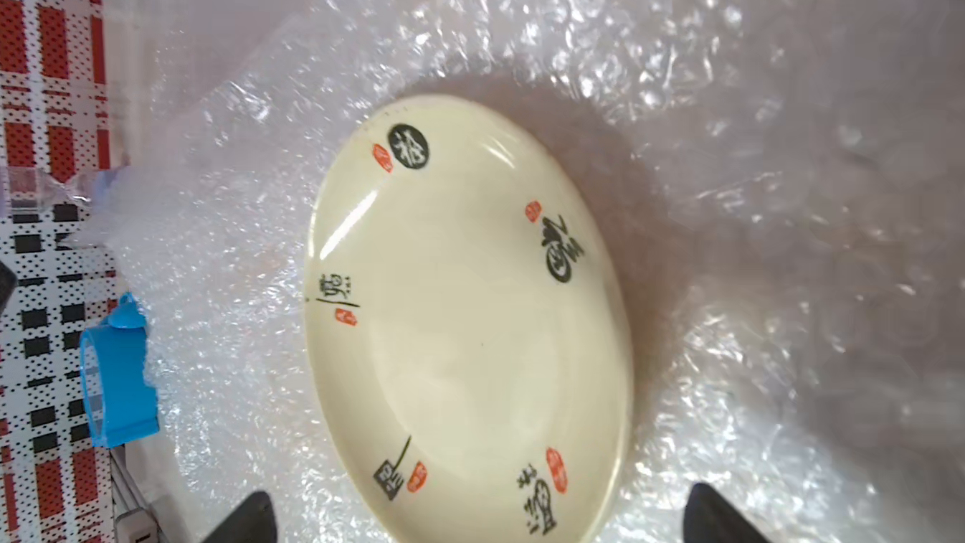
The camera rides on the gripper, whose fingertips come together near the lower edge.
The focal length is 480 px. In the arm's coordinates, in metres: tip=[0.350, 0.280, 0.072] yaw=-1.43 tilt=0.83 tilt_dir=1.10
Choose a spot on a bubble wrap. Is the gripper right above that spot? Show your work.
Bubble wrap: at (816, 40)
Going straight down, the gripper lands at: (593, 445)
Offset right in the picture ≈ 0.048 m
Offset up in the picture ≈ 0.091 m
Picture right, in the arm's axes = (cos(yaw), sin(yaw)) = (cos(-1.43), sin(-1.43)) = (0.140, -0.990)
Picture up, in the arm's axes = (-sin(yaw), cos(yaw)) = (0.990, 0.140)
Move = offset right * picture right + offset up * picture up = 0.048 * (0.140, -0.990) + 0.091 * (0.990, 0.140) = (0.097, -0.035) m
New position = tip + move = (0.350, 0.280) + (0.097, -0.035) = (0.447, 0.245) m
Length of the move = sqrt(0.097^2 + (-0.035)^2) = 0.103 m
Lined up (within 0.02 m)? 0.103 >= 0.02, so no
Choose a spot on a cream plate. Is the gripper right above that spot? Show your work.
Cream plate: at (467, 321)
Going straight down, the gripper lands at: (593, 445)
Offset right in the picture ≈ -0.052 m
Offset up in the picture ≈ 0.025 m
Picture right, in the arm's axes = (cos(yaw), sin(yaw)) = (cos(-1.43), sin(-1.43)) = (0.140, -0.990)
Picture up, in the arm's axes = (-sin(yaw), cos(yaw)) = (0.990, 0.140)
Move = offset right * picture right + offset up * picture up = -0.052 * (0.140, -0.990) + 0.025 * (0.990, 0.140) = (0.017, 0.055) m
New position = tip + move = (0.350, 0.280) + (0.017, 0.055) = (0.367, 0.335) m
Length of the move = sqrt(0.017^2 + 0.055^2) = 0.058 m
Lined up (within 0.02 m)? 0.058 >= 0.02, so no
